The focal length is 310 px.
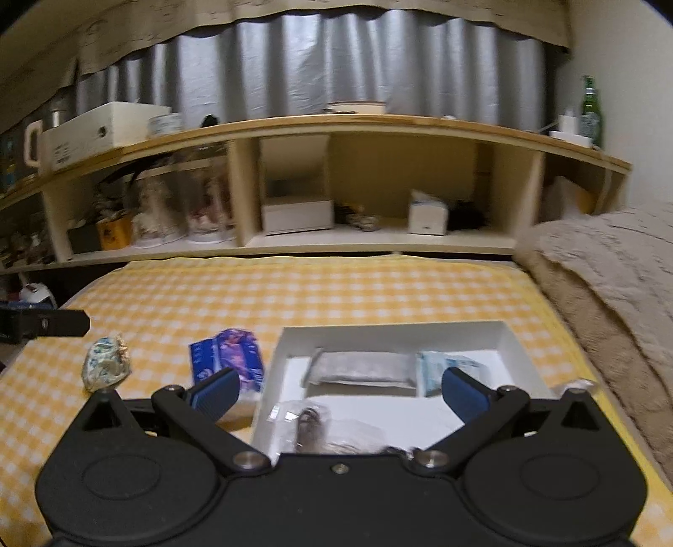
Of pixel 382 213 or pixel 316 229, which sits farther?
pixel 382 213

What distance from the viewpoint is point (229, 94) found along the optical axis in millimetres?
802

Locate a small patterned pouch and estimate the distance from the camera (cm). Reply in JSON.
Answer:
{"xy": [105, 366], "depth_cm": 34.4}

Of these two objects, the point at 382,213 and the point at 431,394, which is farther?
the point at 382,213

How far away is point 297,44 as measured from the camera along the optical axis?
2.351 ft

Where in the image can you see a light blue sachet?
(437,366)

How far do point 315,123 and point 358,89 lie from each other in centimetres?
35.9

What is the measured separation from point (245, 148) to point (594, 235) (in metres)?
0.740

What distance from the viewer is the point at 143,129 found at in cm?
62.7

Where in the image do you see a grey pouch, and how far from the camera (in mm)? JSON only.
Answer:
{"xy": [361, 368], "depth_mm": 380}

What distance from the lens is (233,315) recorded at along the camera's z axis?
512 millimetres

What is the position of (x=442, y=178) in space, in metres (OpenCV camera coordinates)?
(0.294, -0.335, 0.854)

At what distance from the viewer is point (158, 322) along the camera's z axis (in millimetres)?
483

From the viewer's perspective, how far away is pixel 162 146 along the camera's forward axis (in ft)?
1.888

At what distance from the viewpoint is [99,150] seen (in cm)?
52.3

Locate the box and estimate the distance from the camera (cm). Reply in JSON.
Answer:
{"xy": [510, 336], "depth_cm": 39.0}

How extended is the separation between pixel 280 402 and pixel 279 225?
0.508 m

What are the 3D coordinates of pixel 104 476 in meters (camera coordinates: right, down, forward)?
(-0.046, 0.036, 0.039)

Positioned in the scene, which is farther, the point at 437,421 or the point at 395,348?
the point at 395,348

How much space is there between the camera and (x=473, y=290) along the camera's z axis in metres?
0.565

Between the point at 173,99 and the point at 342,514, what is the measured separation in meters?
1.131

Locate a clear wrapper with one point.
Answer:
(576, 385)
